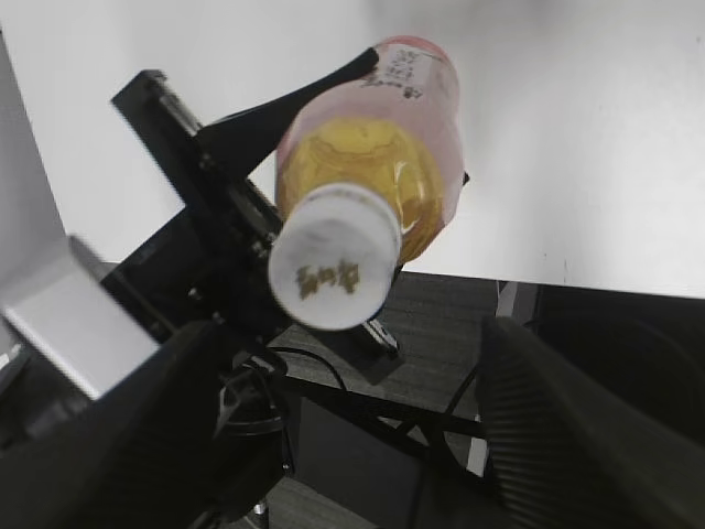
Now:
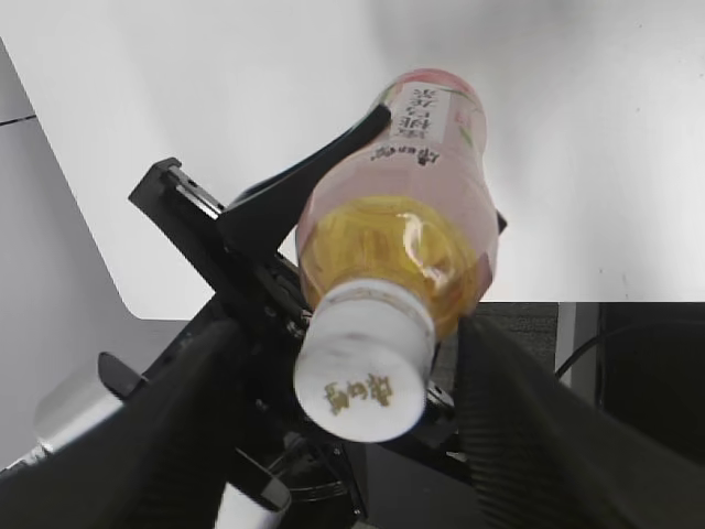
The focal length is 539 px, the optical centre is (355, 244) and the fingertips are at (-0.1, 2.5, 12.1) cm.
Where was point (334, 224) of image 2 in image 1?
[320, 137]
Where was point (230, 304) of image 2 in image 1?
[199, 219]
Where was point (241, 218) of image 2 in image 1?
[221, 134]
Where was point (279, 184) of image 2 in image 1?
[264, 106]
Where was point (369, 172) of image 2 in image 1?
[357, 98]
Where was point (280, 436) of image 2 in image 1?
[230, 355]
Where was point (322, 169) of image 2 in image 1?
[311, 94]
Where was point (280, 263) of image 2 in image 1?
[250, 189]
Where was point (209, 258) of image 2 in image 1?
[183, 172]
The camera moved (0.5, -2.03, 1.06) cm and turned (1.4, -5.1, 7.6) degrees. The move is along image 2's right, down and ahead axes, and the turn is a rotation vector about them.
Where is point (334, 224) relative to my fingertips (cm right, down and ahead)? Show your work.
Match in image 1: (320, 137)
Lens distortion: small
Corrected for the turn = (320, 137) rotated by (-1.4, 5.1, -7.6) degrees = (355, 153)
Parallax in y = 153 − 224 = -71 px
Pixels from centre = 153 − 244 = -91 px
Depth = (focal length × move down − pixels from centre × move ahead) ÷ parallax = (539 × (-2.03) − (-91) × 1.06) ÷ (-71) = (-1094.17 − (-96.46)) ÷ (-71) = -997.71 ÷ (-71) = 14.1 cm
Right of the camera = (x − centre x) × depth ÷ focal length = (334 − 355) × 14.1 ÷ 539 = -0.5 cm
Down from the camera = (y − centre y) × depth ÷ focal length = (224 − 244) × 14.1 ÷ 539 = -0.5 cm
Offset = (right, down, depth) − fingertips = (-0.5, -0.5, 14.1) − (-0.1, 2.5, 12.1) = (-0.4, -3.0, 2.0) cm
Would closing now pinch that exact spot? no
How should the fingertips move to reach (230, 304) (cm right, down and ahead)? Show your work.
Match in image 1: (199, 219)
Lens distortion: small
Corrected for the turn = (199, 219) rotated by (-1.4, 5.1, -7.6) degrees = (249, 250)
Parallax in y = 250 − 304 = -54 px
Pixels from centre = 250 − 244 = 6 px
Depth = (focal length × move down − pixels from centre × move ahead) ÷ parallax = (539 × (-2.03) − 6 × 1.06) ÷ (-54) = (-1094.17 − 6.36) ÷ (-54) = -1100.53 ÷ (-54) = 20.4 cm
Right of the camera = (x − centre x) × depth ÷ focal length = (230 − 355) × 20.4 ÷ 539 = -4.7 cm
Down from the camera = (y − centre y) × depth ÷ focal length = (304 − 244) × 20.4 ÷ 539 = 2.3 cm
Offset = (right, down, depth) − fingertips = (-4.7, 2.3, 20.4) − (-0.1, 2.5, 12.1) = (-4.6, -0.2, 8.3) cm
Would closing now pinch that exact spot? no
